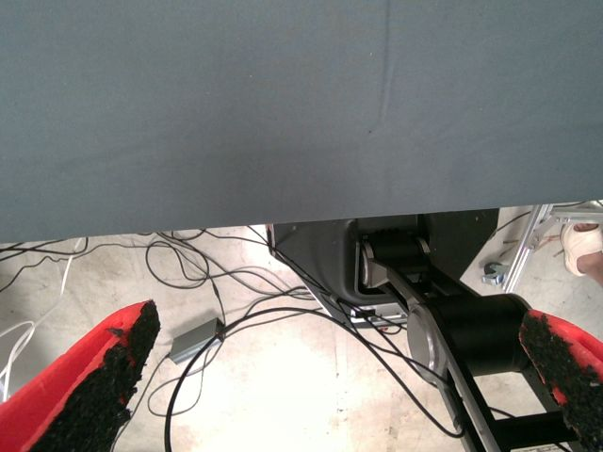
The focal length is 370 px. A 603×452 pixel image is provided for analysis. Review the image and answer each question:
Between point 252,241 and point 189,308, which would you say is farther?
point 189,308

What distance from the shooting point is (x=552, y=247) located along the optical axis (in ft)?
5.215

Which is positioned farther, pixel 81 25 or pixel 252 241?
pixel 252 241

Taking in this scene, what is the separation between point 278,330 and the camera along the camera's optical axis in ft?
5.566

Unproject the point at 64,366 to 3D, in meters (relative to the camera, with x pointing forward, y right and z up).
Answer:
(0.069, -0.046, -0.026)

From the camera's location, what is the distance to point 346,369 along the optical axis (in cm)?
186.4

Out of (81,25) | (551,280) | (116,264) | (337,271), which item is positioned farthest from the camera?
(551,280)

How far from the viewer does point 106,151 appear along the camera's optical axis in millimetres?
250

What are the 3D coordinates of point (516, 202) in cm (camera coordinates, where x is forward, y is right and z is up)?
(31.0, 17.7, 2.4)

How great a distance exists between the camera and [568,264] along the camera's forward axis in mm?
1592

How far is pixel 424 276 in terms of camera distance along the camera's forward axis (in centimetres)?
95.8

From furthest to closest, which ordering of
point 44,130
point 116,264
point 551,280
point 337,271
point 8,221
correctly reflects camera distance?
point 551,280 → point 116,264 → point 337,271 → point 8,221 → point 44,130

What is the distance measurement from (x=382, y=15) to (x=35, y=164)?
9.86 inches

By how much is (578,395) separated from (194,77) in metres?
0.244

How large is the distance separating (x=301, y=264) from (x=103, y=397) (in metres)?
1.061

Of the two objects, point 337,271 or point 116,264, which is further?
point 116,264

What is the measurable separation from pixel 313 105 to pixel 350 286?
0.900m

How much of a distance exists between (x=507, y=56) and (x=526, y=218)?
1472 mm

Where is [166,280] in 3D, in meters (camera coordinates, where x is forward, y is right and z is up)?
(1.467, -0.565, -0.197)

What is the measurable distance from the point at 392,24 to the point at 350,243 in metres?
0.822

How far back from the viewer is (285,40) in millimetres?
231

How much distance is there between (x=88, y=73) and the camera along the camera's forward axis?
0.743ft

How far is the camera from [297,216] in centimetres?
29.1
